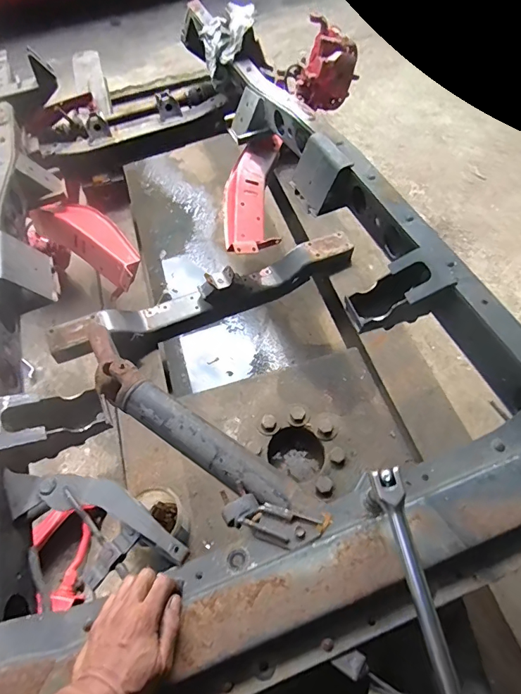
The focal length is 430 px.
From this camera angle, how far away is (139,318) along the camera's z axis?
42.72 inches

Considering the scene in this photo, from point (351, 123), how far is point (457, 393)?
4.662 feet

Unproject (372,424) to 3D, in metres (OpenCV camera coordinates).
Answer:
(0.263, 0.184, 1.006)

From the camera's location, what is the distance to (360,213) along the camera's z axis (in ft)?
3.058

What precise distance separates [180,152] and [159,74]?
0.737 meters

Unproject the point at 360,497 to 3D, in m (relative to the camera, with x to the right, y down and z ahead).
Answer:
(0.130, 0.197, 0.555)

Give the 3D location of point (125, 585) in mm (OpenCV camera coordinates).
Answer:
(-153, 272, 483)

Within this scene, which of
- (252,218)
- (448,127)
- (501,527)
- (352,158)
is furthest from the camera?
(448,127)

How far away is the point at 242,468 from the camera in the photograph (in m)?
0.628

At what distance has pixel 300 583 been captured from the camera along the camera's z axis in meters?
0.481

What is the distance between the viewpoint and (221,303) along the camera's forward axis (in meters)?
1.147

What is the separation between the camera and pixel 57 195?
1115 millimetres

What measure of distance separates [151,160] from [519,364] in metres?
1.881

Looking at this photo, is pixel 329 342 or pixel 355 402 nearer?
pixel 355 402

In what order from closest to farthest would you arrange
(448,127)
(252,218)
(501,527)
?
(501,527), (252,218), (448,127)

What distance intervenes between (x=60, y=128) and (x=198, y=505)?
1245 millimetres

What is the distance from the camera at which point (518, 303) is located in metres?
1.468

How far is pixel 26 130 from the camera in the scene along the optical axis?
50.88 inches

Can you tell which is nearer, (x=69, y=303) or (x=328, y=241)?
(x=328, y=241)

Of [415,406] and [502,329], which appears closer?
[502,329]

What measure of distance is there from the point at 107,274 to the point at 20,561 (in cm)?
69.9

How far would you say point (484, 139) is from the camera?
191.9 centimetres
